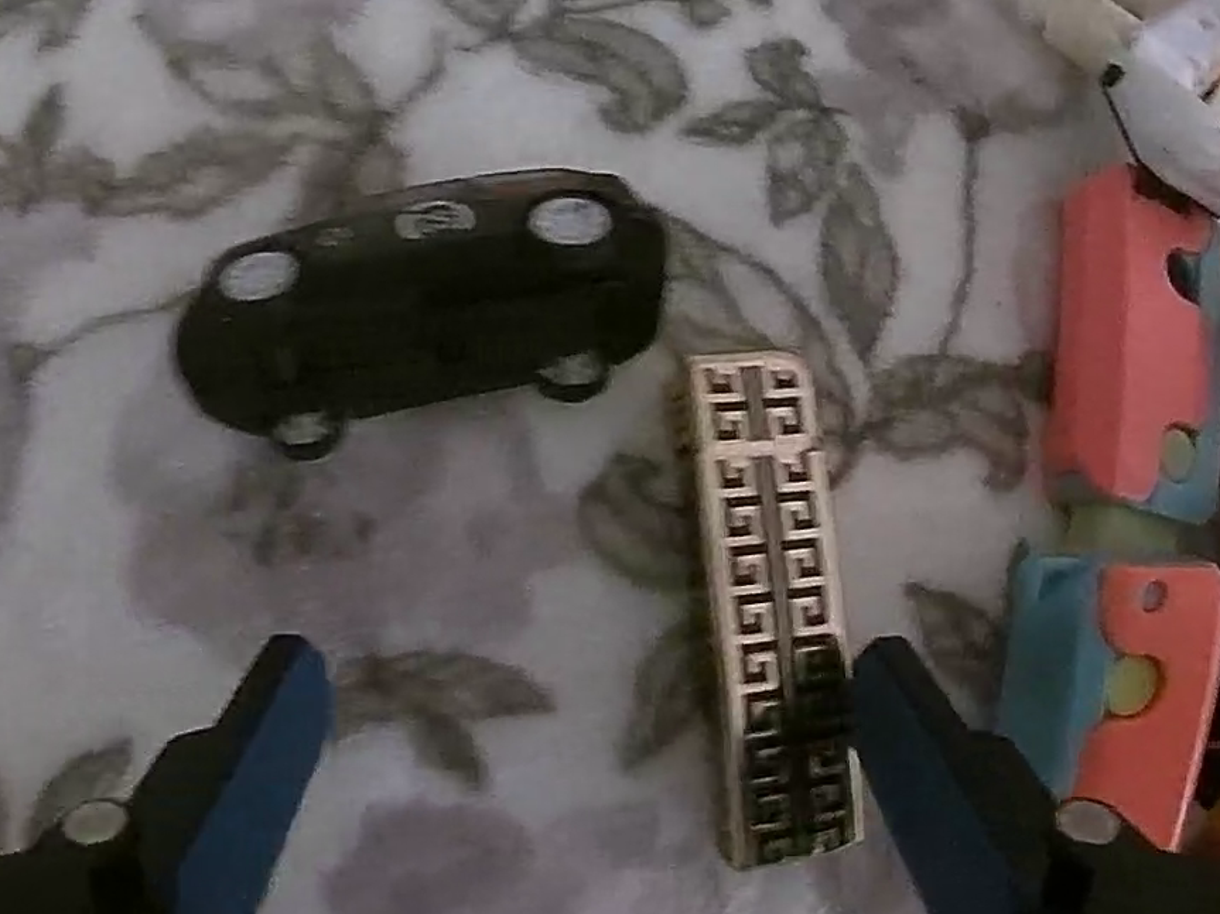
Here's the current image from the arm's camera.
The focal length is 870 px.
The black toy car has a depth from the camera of 5 inches.
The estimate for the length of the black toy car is 3 inches.
